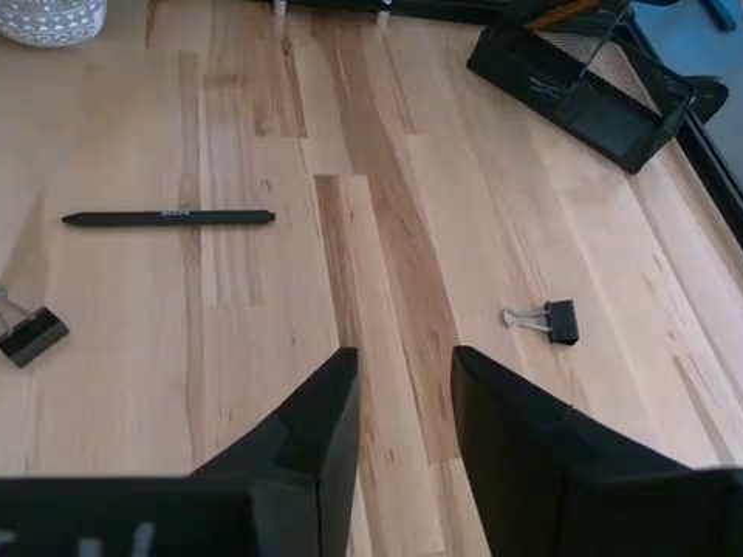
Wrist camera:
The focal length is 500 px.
Facing the same way as the lens, would the binder clip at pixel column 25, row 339 be off to your left or right?
left
Turning the camera which way, left or right, would fail to move the binder clip toward the centre of the frame?
right
